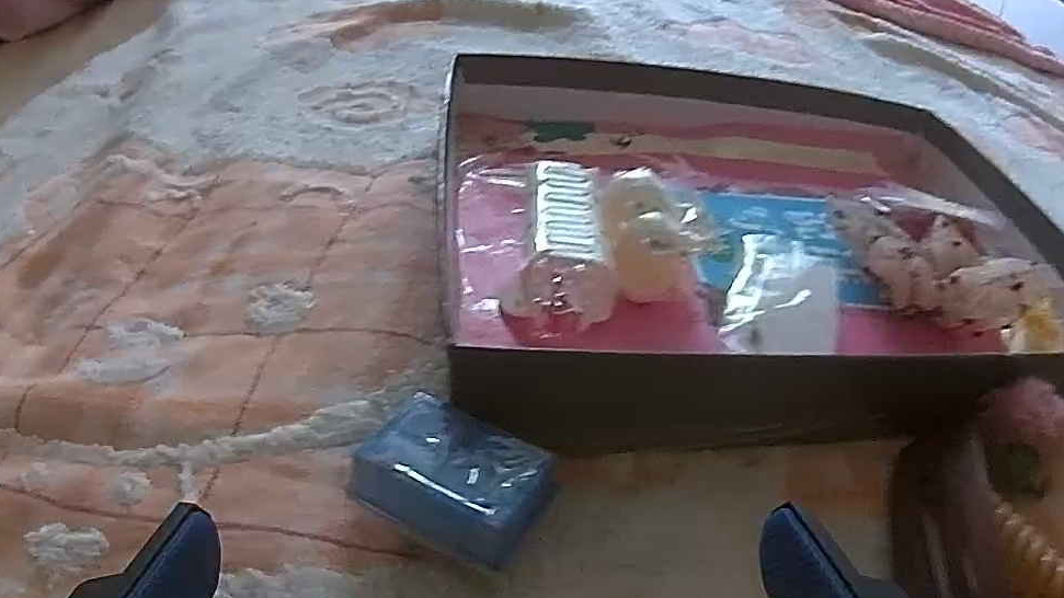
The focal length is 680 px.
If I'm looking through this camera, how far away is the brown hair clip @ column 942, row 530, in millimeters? Approximately 144 millimeters.
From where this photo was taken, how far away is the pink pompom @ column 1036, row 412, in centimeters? Close to 15.9 centimeters.
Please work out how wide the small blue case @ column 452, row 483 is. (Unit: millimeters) Close to 43 millimeters.
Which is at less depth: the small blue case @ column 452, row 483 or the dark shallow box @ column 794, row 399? Looks like the small blue case.
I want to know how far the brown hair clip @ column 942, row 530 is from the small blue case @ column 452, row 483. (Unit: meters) Best guess: 0.130 meters.
